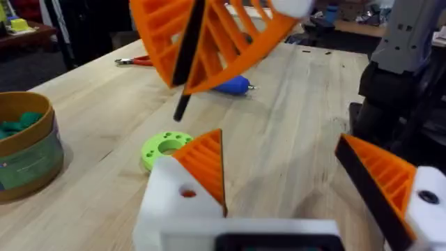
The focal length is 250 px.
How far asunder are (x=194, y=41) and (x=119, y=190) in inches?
11.25

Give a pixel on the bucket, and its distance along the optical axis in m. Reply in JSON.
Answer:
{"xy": [25, 150], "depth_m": 0.308}

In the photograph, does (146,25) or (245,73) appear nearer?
(146,25)

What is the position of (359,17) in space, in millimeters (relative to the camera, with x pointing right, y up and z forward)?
(889, 709, 1631)

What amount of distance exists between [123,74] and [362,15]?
5.313 feet

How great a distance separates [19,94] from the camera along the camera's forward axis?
0.376 metres

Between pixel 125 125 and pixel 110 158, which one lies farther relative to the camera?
pixel 125 125

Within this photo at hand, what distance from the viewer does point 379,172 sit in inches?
6.59

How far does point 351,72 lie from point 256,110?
1.197ft

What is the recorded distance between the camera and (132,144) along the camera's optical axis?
0.437 meters

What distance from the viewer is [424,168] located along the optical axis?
0.516 ft

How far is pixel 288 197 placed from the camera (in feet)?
1.165

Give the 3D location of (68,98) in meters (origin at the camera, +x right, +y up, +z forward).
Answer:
(-0.335, 0.065, 0.558)

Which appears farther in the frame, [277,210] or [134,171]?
[134,171]

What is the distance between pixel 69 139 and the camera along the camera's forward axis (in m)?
0.443

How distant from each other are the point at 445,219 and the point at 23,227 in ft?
1.314

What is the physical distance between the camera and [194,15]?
5.17 inches

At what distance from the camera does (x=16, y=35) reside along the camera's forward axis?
122.6 cm
